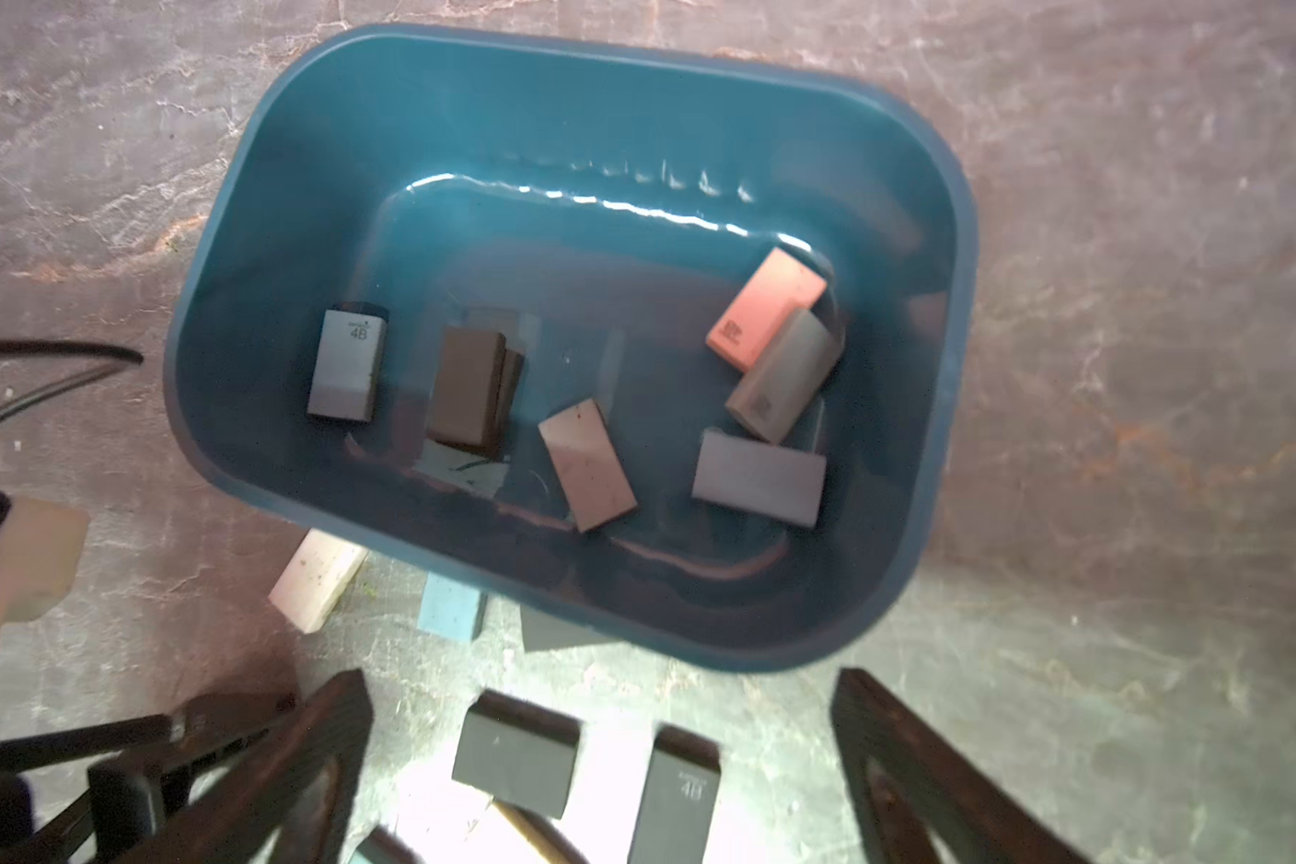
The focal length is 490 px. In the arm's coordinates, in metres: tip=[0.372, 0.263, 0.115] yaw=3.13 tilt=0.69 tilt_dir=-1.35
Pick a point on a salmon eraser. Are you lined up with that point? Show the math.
Salmon eraser: pixel (784, 284)
Where the gripper would land, going straight down: (625, 660)
Offset right in the image ≈ 0.056 m
Offset up in the image ≈ 0.121 m
Image right, in the arm's axes = (cos(yaw), sin(yaw)) = (cos(3.13), sin(3.13)) = (-1.000, 0.012)
Image up, in the arm's axes = (-sin(yaw), cos(yaw)) = (-0.012, -1.000)
Move = offset right × image right + offset up × image up = 0.056 × (-1.000, 0.012) + 0.121 × (-0.012, -1.000) = (-0.057, -0.120) m
New position = tip + move = (0.372, 0.263) + (-0.057, -0.120) = (0.315, 0.143) m
Distance to move = √((-0.057)² + (-0.120)²) = 0.133 m
Lined up (within 0.02 m)? 0.133 ≥ 0.02, so no
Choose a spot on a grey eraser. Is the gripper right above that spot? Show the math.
Grey eraser: pixel (760, 478)
Where the gripper would land, going straight down: (625, 660)
Offset right in the image ≈ 0.043 m
Offset up in the image ≈ 0.051 m
Image right, in the arm's axes = (cos(yaw), sin(yaw)) = (cos(3.13), sin(3.13)) = (-1.000, 0.012)
Image up, in the arm's axes = (-sin(yaw), cos(yaw)) = (-0.012, -1.000)
Move = offset right × image right + offset up × image up = 0.043 × (-1.000, 0.012) + 0.051 × (-0.012, -1.000) = (-0.044, -0.050) m
New position = tip + move = (0.372, 0.263) + (-0.044, -0.050) = (0.328, 0.213) m
Distance to move = √((-0.044)² + (-0.050)²) = 0.067 m
Lined up (within 0.02 m)? 0.067 ≥ 0.02, so no
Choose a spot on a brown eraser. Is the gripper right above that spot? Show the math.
Brown eraser: pixel (460, 426)
Where the gripper would land, going straight down: (625, 660)
Offset right in the image ≈ -0.071 m
Offset up in the image ≈ 0.068 m
Image right, in the arm's axes = (cos(yaw), sin(yaw)) = (cos(3.13), sin(3.13)) = (-1.000, 0.012)
Image up, in the arm's axes = (-sin(yaw), cos(yaw)) = (-0.012, -1.000)
Move = offset right × image right + offset up × image up = -0.071 × (-1.000, 0.012) + 0.068 × (-0.012, -1.000) = (0.070, -0.069) m
New position = tip + move = (0.372, 0.263) + (0.070, -0.069) = (0.442, 0.194) m
Distance to move = √(0.070² + (-0.069)²) = 0.098 m
Lined up (within 0.02 m)? 0.098 ≥ 0.02, so no
